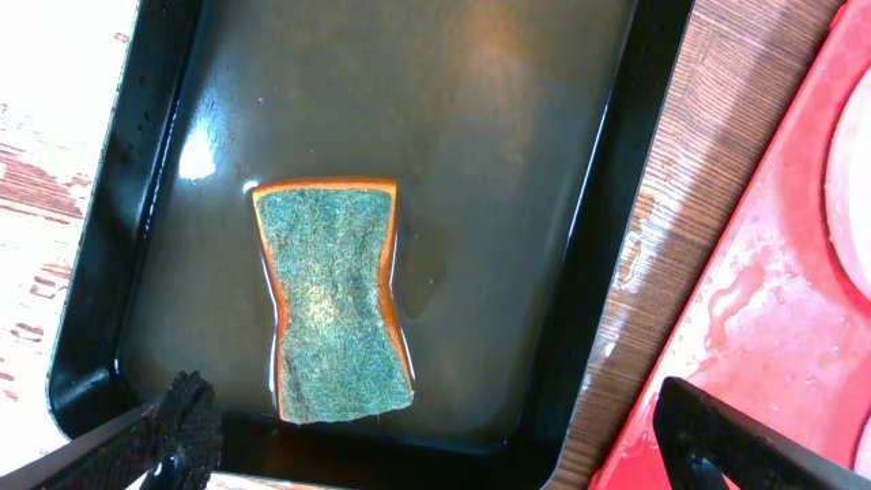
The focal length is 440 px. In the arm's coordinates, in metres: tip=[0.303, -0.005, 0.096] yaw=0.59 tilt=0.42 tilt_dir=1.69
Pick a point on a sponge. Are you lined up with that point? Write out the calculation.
Sponge: pixel (324, 218)
Where the gripper would land: (391, 312)
Offset right in the image: about -0.026 m
Offset up in the image: about 0.037 m
Image right, in the arm's axes = (cos(yaw), sin(yaw)) = (cos(0.59), sin(0.59)) = (0.831, 0.556)
Image up, in the arm's axes = (-sin(yaw), cos(yaw)) = (-0.556, 0.831)
Move = offset right * image right + offset up * image up = -0.026 * (0.831, 0.556) + 0.037 * (-0.556, 0.831) = (-0.042, 0.016) m
New position = tip + move = (0.303, -0.005) + (-0.042, 0.016) = (0.261, 0.011) m
Length of the move = sqrt((-0.042)^2 + 0.016^2) = 0.045 m
Lined up (within 0.02 m)? 0.045 >= 0.02, so no
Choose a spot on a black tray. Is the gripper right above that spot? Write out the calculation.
Black tray: pixel (410, 449)
Where the gripper would land: (391, 312)
Offset right in the image: about 0.011 m
Offset up in the image: about -0.069 m
Image right, in the arm's axes = (cos(yaw), sin(yaw)) = (cos(0.59), sin(0.59)) = (0.831, 0.556)
Image up, in the arm's axes = (-sin(yaw), cos(yaw)) = (-0.556, 0.831)
Move = offset right * image right + offset up * image up = 0.011 * (0.831, 0.556) + (-0.069) * (-0.556, 0.831) = (0.048, -0.051) m
New position = tip + move = (0.303, -0.005) + (0.048, -0.051) = (0.351, -0.056) m
Length of the move = sqrt(0.048^2 + (-0.051)^2) = 0.070 m
Lined up (within 0.02 m)? 0.070 >= 0.02, so no
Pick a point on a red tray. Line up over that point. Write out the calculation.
Red tray: pixel (769, 342)
Where the gripper would land: (391, 312)
Offset right in the image: about 0.214 m
Offset up in the image: about -0.030 m
Image right, in the arm's axes = (cos(yaw), sin(yaw)) = (cos(0.59), sin(0.59)) = (0.831, 0.556)
Image up, in the arm's axes = (-sin(yaw), cos(yaw)) = (-0.556, 0.831)
Move = offset right * image right + offset up * image up = 0.214 * (0.831, 0.556) + (-0.030) * (-0.556, 0.831) = (0.195, 0.094) m
New position = tip + move = (0.303, -0.005) + (0.195, 0.094) = (0.498, 0.089) m
Length of the move = sqrt(0.195^2 + 0.094^2) = 0.216 m
Lined up already (within 0.02 m)? 0.216 >= 0.02, so no
